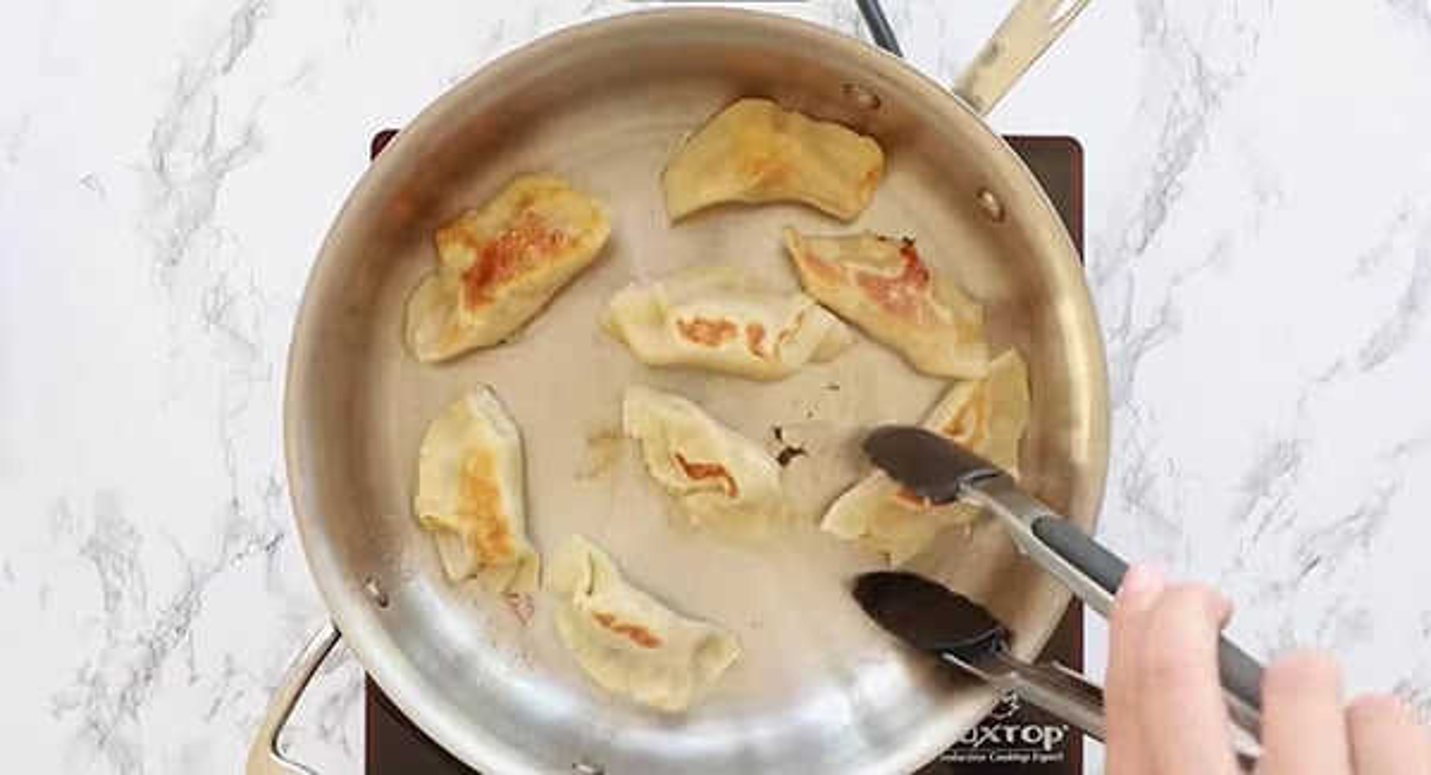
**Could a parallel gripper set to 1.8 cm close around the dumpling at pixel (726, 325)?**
no

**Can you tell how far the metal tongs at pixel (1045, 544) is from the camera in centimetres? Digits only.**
90.9

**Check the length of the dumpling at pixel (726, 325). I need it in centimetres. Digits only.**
9.1

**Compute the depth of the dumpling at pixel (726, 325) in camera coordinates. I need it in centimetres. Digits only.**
101.9

